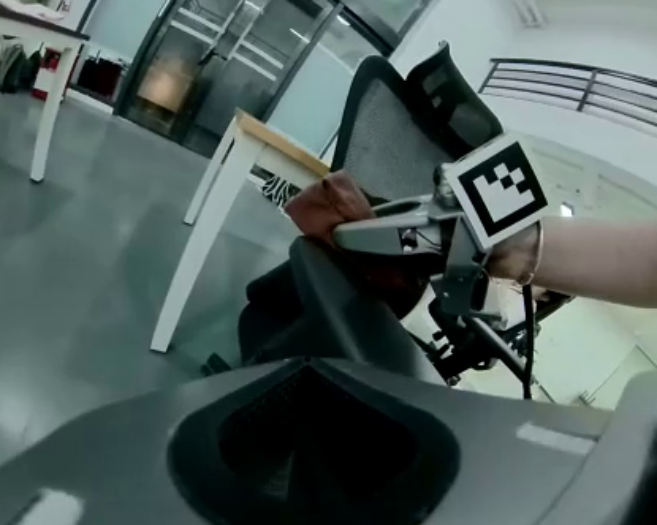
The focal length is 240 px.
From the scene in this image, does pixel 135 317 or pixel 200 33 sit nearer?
pixel 135 317

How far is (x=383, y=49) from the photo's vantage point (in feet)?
7.80

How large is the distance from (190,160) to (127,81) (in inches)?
46.36

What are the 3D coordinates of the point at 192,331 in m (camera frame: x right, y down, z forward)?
(-0.501, 0.264, 0.796)

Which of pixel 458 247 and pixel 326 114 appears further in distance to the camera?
pixel 326 114

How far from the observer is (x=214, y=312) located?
3.079 ft

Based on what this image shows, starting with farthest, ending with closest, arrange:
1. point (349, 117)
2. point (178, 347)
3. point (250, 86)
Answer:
point (250, 86), point (178, 347), point (349, 117)

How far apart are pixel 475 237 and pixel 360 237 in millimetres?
98

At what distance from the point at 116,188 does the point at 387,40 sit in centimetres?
335.3

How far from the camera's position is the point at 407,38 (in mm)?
2256

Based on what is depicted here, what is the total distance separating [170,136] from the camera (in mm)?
2144

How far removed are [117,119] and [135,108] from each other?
0.23 meters

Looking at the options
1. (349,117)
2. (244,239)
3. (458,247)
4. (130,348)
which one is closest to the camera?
(458,247)

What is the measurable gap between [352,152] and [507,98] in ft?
11.13

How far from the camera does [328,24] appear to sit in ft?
6.64

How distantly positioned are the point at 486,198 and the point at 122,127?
2961mm

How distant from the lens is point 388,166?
0.46m

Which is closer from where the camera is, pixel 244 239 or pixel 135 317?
pixel 135 317

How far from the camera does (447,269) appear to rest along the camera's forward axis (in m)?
0.19

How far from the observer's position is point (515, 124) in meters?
2.14

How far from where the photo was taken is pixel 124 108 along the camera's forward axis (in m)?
1.76

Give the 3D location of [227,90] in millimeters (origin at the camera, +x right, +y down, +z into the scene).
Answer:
(-1090, -1887, 2109)

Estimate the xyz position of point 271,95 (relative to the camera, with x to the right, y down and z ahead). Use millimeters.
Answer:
(-630, -1918, 2324)
